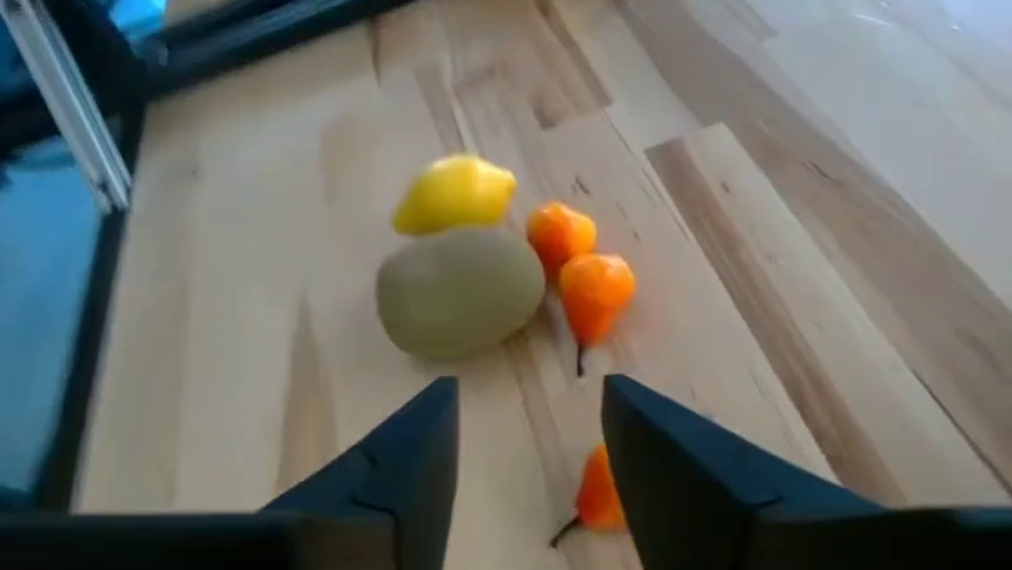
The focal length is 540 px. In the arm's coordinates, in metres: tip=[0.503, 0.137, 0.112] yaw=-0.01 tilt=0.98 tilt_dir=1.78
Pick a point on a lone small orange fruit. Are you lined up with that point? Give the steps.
Lone small orange fruit: at (598, 487)
Going straight down, the gripper lands at: (604, 505)
Offset right in the image ≈ -0.001 m
Offset up in the image ≈ 0.005 m
Image right, in the arm's axes = (cos(yaw), sin(yaw)) = (cos(-0.01), sin(-0.01)) = (1.000, -0.010)
Image up, in the arm's axes = (-sin(yaw), cos(yaw)) = (0.010, 1.000)
Move = offset right × image right + offset up × image up = -0.001 × (1.000, -0.010) + 0.005 × (0.010, 1.000) = (-0.001, 0.005) m
New position = tip + move = (0.503, 0.137) + (-0.001, 0.005) = (0.502, 0.142) m
Distance to move = √((-0.001)² + 0.005²) = 0.005 m
Lined up (within 0.02 m)? 0.005 < 0.02, so yes
